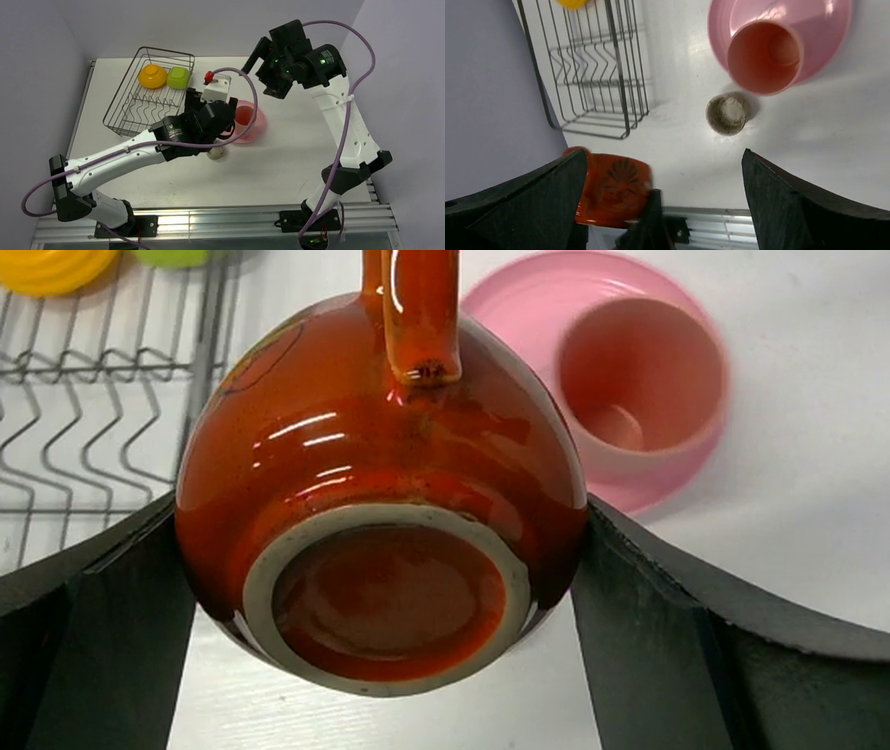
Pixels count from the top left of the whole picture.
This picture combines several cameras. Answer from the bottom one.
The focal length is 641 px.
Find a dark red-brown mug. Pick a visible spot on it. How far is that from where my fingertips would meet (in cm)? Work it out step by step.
Where the fingertips would meet: at (390, 503), depth ≈ 14.9 cm
Dark red-brown mug: at (384, 456), depth ≈ 9.7 cm
Ahead = object depth - fingertip depth = 9.7 - 14.9 = -5.2 cm
Right of the fingertips ≈ 0.1 cm
Down from the fingertips ≈ -1.3 cm
Total distance = √(ahead² + right² + down²) = √((-5.2)² + 0.1² + (-1.3)²) = 5.4 cm
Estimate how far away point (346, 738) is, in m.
0.403
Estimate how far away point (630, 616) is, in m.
0.104
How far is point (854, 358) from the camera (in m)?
0.441
